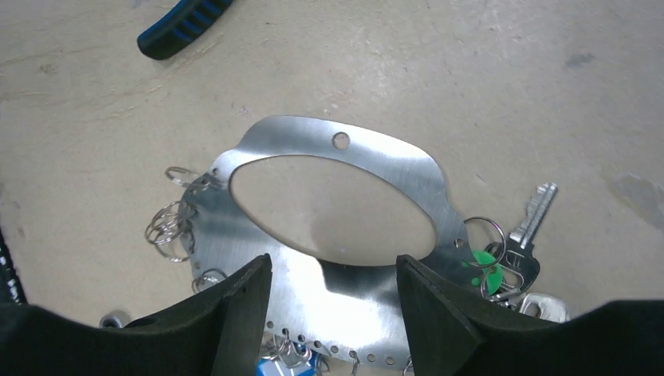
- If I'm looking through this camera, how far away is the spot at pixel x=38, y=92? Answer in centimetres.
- 22.5 centimetres
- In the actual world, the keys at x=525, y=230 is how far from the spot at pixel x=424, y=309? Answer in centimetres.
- 8.3 centimetres
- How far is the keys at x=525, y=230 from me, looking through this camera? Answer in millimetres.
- 155 millimetres
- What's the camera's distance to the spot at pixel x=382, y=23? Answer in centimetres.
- 16.4 centimetres
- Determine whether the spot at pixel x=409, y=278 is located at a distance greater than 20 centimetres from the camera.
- no
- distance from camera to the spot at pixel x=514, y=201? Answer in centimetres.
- 15.5 centimetres
